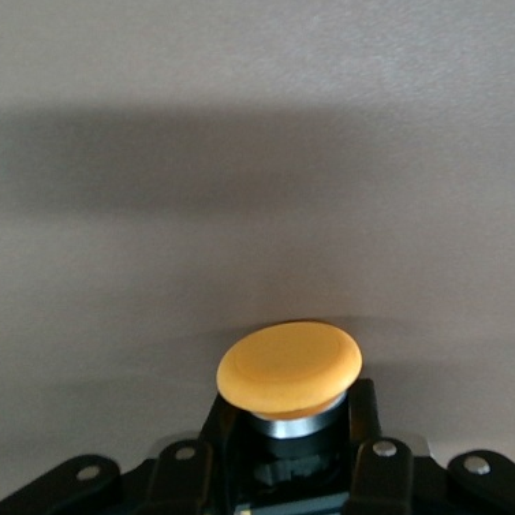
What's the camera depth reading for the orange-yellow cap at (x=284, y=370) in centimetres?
13.6 centimetres.
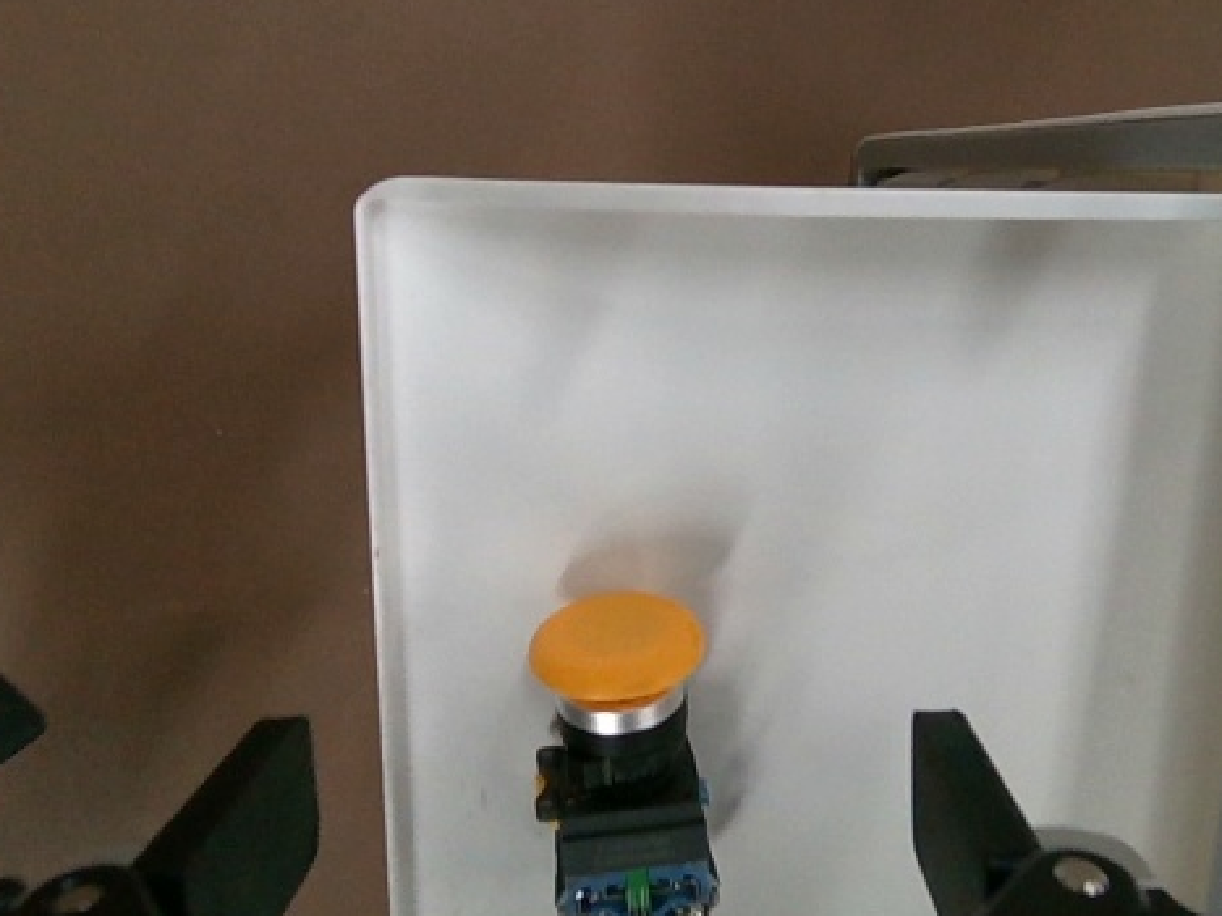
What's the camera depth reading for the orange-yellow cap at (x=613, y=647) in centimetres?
22.2 centimetres.
